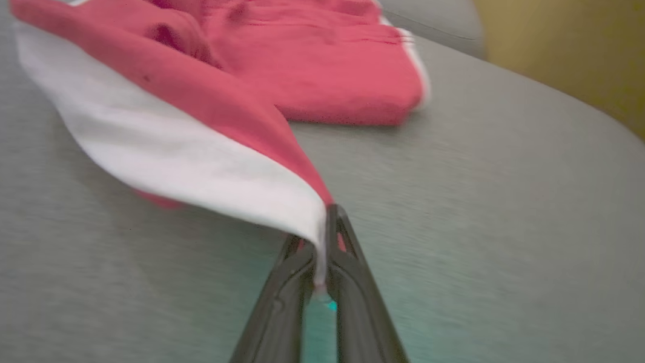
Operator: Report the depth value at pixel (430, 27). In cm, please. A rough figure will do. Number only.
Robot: 48
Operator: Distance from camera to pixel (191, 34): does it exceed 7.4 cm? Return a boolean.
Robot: True
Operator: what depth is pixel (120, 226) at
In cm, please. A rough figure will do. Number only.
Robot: 12
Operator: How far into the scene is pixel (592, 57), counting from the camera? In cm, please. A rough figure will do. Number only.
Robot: 42
